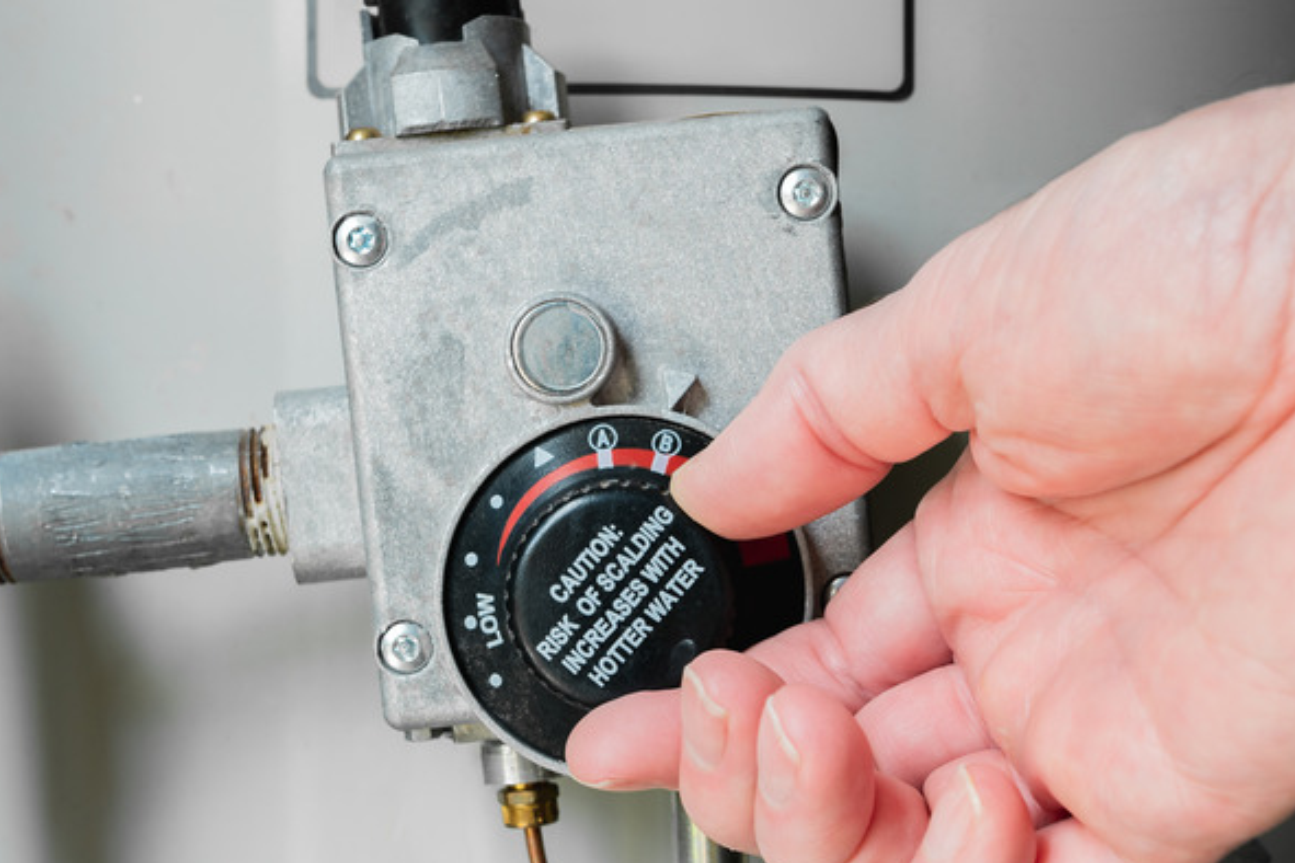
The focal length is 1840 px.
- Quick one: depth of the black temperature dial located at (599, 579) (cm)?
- Around 30.2 centimeters
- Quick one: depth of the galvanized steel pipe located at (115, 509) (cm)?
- Around 32.6 centimeters
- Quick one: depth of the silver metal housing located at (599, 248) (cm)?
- Around 31.5 centimeters
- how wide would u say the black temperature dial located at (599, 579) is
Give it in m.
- Around 0.059 meters
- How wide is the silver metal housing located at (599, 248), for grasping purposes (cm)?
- Around 10.2 centimeters
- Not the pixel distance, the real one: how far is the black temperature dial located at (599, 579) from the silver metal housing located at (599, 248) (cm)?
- Around 5.7 centimeters
